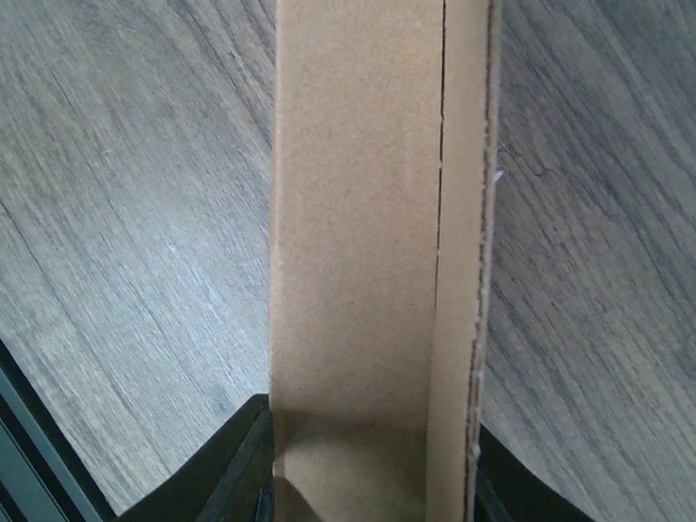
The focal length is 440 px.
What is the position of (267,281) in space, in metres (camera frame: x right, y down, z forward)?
(-0.040, 0.010, 0.217)

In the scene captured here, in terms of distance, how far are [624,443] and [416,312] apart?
0.631ft

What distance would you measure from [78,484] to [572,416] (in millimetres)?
261

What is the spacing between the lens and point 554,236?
0.20 metres

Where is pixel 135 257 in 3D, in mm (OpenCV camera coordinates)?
(-109, -2, 221)

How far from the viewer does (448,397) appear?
0.07m

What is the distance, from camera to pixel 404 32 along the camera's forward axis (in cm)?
7.6

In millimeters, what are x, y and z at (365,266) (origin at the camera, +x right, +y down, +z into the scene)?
(3, 1, 79)

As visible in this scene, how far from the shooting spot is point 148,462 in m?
0.23

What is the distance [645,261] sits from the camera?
20.0 cm

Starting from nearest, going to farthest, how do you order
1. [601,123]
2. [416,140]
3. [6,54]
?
[416,140], [601,123], [6,54]

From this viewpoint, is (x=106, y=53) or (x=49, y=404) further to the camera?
(x=49, y=404)

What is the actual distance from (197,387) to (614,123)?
238mm

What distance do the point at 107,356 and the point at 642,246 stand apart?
0.27 m

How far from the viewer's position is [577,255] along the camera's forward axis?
0.20 meters

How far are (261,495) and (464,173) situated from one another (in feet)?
0.22

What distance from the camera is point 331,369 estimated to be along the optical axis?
82 mm

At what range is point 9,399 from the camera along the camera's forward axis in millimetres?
234

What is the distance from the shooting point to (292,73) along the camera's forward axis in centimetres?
7.7

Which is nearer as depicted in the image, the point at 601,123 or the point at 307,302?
the point at 307,302

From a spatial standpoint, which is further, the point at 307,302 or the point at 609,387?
the point at 609,387

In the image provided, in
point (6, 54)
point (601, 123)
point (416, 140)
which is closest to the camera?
point (416, 140)

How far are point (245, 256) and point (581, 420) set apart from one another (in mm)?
181
